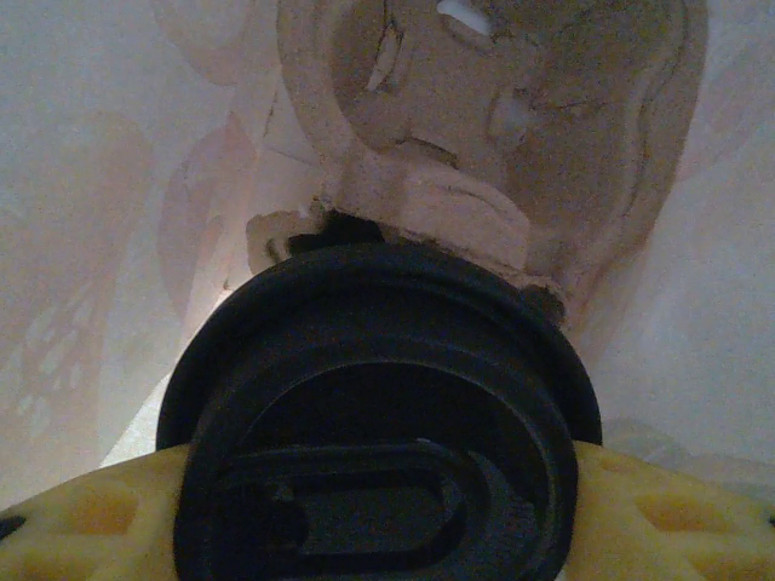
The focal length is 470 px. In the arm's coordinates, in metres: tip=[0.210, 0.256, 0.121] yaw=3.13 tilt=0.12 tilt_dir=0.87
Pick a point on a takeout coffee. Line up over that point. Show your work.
Takeout coffee: pixel (375, 412)
Spot straight below the gripper: (394, 464)
Offset right in the picture ≈ -0.003 m
Offset up in the picture ≈ 0.021 m
Picture right, in the arm's axes = (cos(yaw), sin(yaw)) = (cos(3.13), sin(3.13)) = (-1.000, 0.012)
Picture up, in the arm's axes = (-sin(yaw), cos(yaw)) = (-0.012, -1.000)
Move = offset right × picture right + offset up × picture up = -0.003 × (-1.000, 0.012) + 0.021 × (-0.012, -1.000) = (0.003, -0.021) m
Goal = tip + move = (0.210, 0.256) + (0.003, -0.021) = (0.213, 0.235) m
Length of the move = √(0.003² + (-0.021)²) = 0.021 m
Already lined up (within 0.02 m)? 0.021 ≥ 0.02, so no
